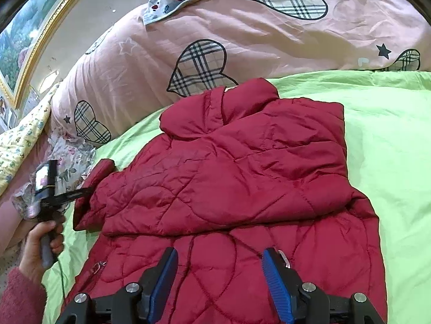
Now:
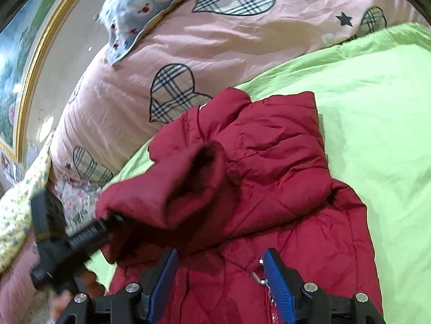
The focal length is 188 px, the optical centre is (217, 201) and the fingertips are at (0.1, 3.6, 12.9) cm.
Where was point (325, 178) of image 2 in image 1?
[347, 186]
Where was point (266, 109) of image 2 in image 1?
[300, 109]
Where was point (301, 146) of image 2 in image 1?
[328, 152]
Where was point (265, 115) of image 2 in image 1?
[299, 114]
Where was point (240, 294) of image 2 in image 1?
[252, 281]
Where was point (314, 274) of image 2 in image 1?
[332, 270]
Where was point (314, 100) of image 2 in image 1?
[343, 113]
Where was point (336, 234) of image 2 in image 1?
[354, 237]
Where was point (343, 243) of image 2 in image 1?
[360, 246]
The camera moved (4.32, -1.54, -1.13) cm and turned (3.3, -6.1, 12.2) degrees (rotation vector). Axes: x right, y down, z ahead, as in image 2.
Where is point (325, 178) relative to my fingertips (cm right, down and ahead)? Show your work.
Same point in image 1: (347, 186)
Lens distortion: too large to triangulate
Depth ≈ 15.9 cm
Right of the camera ≈ 10.4 cm
Down from the camera ≈ -2.2 cm
Offset = (right, down, depth) - fingertips = (10.4, -2.2, 15.9) - (0.1, 3.6, 12.9) = (10.3, -5.8, 3.0) cm
Is that point where the fingertips would close? no
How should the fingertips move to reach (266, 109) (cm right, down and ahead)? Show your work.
Same point in image 1: (300, 109)
Lens distortion: too large to triangulate
Depth ≈ 21.2 cm
Right of the camera ≈ 6.2 cm
Down from the camera ≈ -11.6 cm
Offset = (right, down, depth) - fingertips = (6.2, -11.6, 21.2) - (0.1, 3.6, 12.9) = (6.1, -15.2, 8.3) cm
Is that point where the fingertips would close? no
